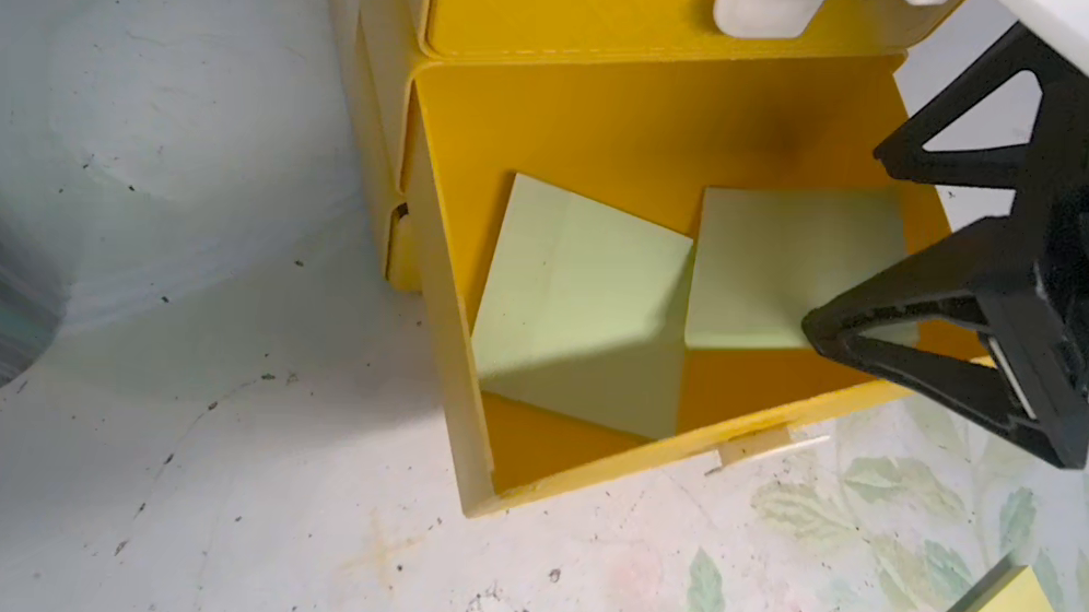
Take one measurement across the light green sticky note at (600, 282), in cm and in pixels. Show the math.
True size: about 7.3 cm
Endpoints: (564, 413), (620, 210)
Apparent size = sqrt((620 - 564)^2 + (413 - 210)^2) = 211 px
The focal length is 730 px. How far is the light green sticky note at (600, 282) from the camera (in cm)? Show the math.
Distance from the camera = focal length * true size / apparent size = 730 * 7.3 / 211 = 25.3 cm
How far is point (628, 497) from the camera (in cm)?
33.0
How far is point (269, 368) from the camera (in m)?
0.296
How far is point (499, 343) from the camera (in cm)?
25.4
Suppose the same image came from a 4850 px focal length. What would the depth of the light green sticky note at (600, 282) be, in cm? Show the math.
Distance from the camera = focal length * true size / apparent size = 4850 * 7.3 / 211 = 167.8 cm
